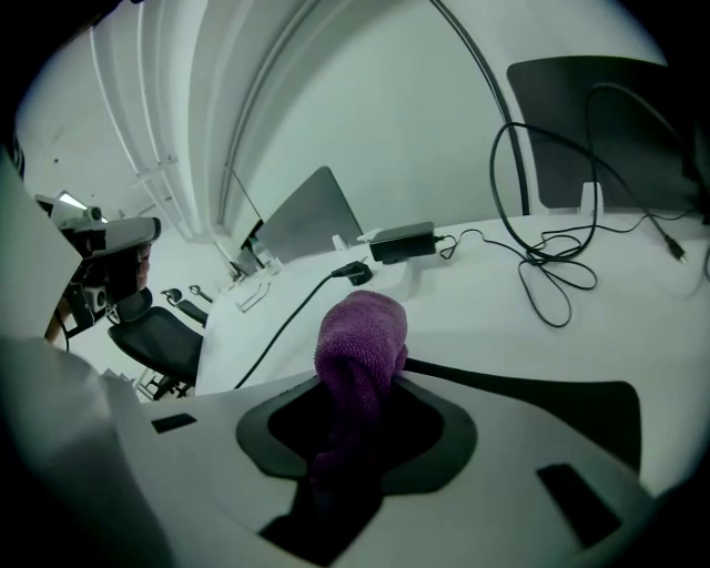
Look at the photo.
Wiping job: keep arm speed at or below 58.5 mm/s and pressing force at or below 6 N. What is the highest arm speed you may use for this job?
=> The highest arm speed allowed is 58.5 mm/s.
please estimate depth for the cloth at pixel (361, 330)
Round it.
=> around 0.09 m
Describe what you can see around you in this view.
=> A white desk stretches across the view, with black cables, a dark power adapter and dark upright panels on it. A purple cloth is in front of the camera, above a white and black body part of the robot or gripper. A black office chair stands off to the left, and the walls are pale.
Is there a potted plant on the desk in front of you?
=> No, there isn't.
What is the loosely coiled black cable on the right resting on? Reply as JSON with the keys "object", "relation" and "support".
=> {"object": "black cable", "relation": "on", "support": "white desk"}
